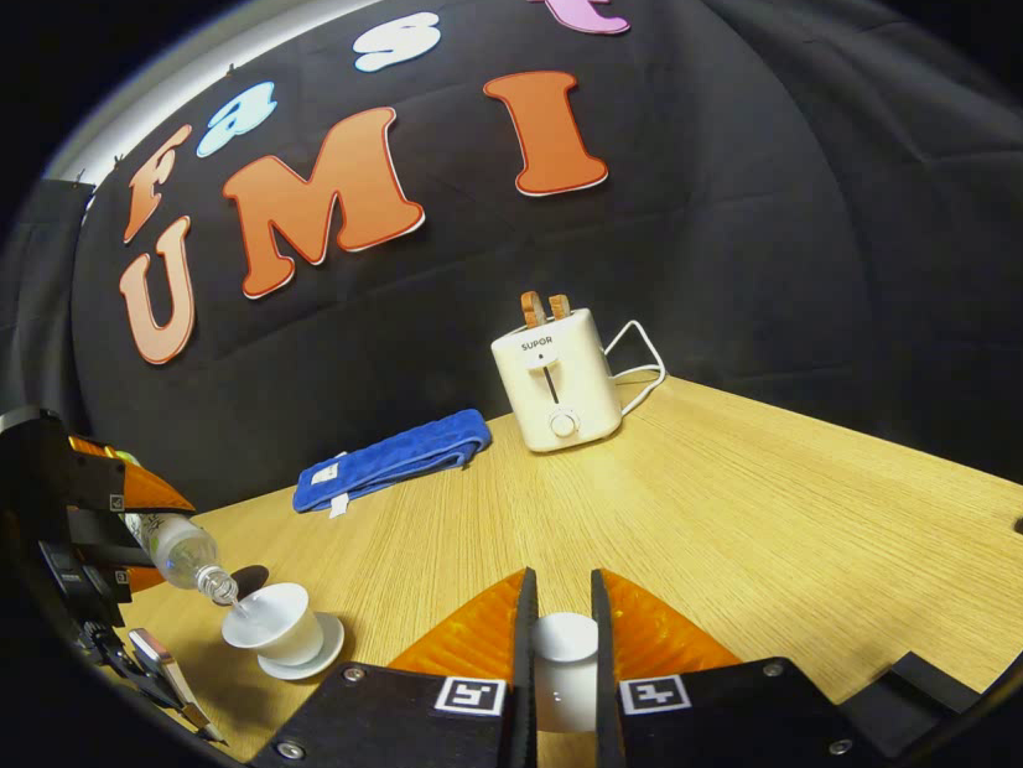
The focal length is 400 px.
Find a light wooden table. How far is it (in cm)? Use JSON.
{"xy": [754, 527], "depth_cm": 21.3}
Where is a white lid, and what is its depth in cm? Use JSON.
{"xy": [564, 669], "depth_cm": 7.9}
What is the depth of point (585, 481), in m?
0.370
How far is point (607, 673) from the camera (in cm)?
7.0
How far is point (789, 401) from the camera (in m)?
0.652
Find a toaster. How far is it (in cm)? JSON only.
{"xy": [557, 378], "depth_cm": 44.1}
